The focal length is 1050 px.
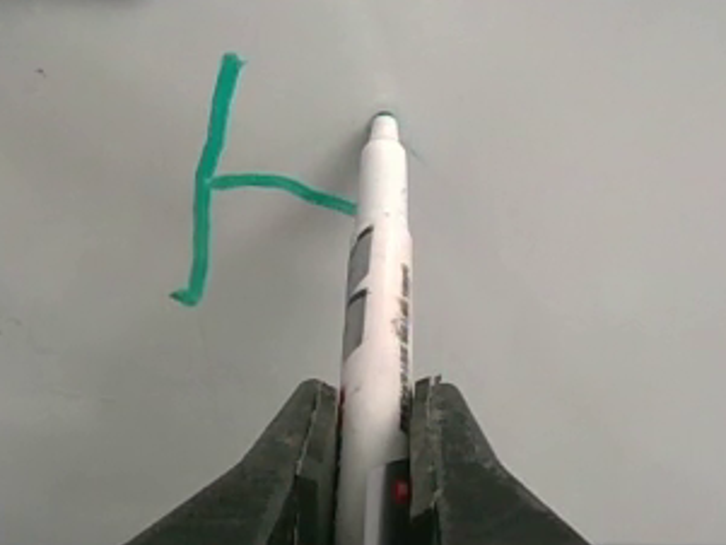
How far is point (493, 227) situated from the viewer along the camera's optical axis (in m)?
0.209

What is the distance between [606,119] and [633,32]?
0.018m

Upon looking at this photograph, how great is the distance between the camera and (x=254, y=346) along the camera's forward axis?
0.744ft

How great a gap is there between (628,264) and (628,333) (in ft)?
0.066

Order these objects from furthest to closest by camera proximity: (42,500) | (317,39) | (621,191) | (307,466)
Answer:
(42,500) > (621,191) > (317,39) > (307,466)

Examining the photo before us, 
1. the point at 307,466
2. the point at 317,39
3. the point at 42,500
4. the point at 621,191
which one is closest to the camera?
the point at 307,466

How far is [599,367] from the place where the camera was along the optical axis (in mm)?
235

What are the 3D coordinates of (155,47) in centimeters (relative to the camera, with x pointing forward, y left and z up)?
(18.2, 3.5, 3.9)

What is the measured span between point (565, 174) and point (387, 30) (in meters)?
0.047

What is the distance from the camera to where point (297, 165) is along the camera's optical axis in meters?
0.198

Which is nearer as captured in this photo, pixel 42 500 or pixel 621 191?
pixel 621 191

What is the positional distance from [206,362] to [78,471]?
0.152 feet

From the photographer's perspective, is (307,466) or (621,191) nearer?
(307,466)

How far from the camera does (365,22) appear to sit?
0.592 feet

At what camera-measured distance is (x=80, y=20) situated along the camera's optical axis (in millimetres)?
178

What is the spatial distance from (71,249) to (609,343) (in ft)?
0.381

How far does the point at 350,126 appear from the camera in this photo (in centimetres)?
19.4

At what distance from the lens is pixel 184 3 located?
0.580 feet

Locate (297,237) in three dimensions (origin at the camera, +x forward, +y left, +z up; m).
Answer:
(0.209, 0.013, 0.007)

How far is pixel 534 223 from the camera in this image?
8.23 inches

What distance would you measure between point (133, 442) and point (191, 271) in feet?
0.172

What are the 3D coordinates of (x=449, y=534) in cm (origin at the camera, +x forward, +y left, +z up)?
(8.9, -0.8, -2.2)
